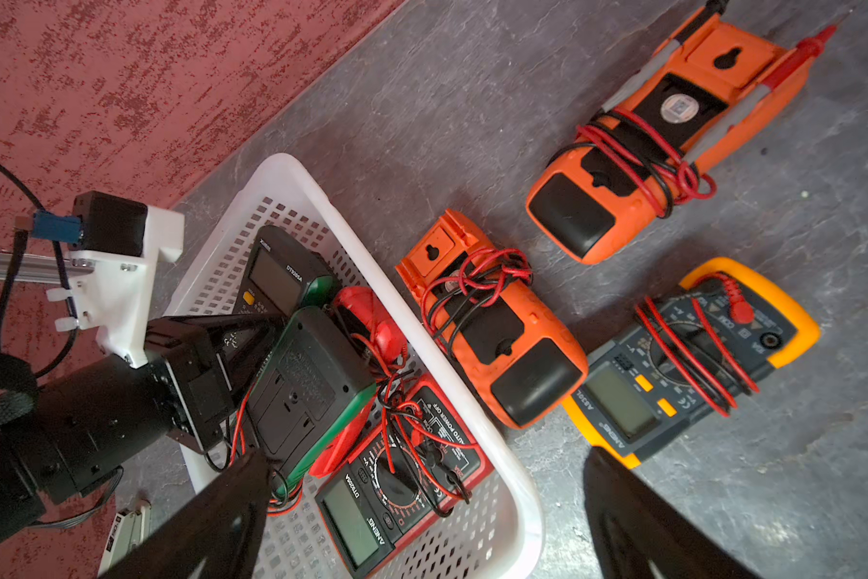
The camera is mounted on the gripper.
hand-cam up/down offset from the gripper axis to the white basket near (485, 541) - 0.14 m down
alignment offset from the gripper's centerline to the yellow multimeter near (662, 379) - 0.15 m to the right, 0.06 m down
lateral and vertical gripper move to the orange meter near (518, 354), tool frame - 0.07 m to the right, 0.06 m down
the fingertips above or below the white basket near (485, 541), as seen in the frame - above
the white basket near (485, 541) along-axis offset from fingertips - 0.05 m
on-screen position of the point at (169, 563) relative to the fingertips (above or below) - below
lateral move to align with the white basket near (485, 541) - 0.04 m to the right
